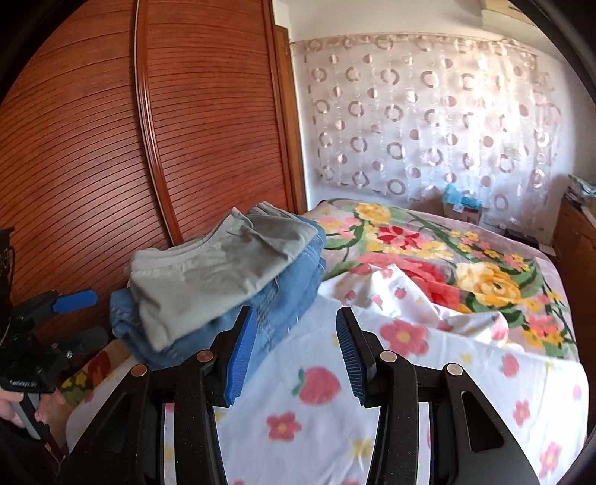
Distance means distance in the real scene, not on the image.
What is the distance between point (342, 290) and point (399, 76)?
65.20 inches

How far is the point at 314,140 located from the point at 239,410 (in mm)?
2111

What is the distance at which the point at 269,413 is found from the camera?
0.770 feet

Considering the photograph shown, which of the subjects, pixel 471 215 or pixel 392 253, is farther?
pixel 471 215

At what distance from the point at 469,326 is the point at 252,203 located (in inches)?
37.52

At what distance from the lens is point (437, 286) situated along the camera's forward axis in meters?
0.696

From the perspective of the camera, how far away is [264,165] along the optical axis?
1.036 meters

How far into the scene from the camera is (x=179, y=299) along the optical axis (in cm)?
23.2

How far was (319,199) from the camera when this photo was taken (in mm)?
2227

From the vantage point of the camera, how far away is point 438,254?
85.4cm

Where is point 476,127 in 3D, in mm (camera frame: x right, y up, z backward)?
(1278, 923, -1104)

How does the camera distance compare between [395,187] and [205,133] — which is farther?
[395,187]

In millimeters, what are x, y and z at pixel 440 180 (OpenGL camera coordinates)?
(1101, 593, -1491)

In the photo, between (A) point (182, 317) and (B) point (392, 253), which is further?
(B) point (392, 253)

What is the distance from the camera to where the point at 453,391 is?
0.180ft

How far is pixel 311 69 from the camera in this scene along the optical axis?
155.7 centimetres

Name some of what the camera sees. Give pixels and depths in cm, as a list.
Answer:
- floral blanket [428, 253]: 86.4 cm

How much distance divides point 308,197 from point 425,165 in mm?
1162
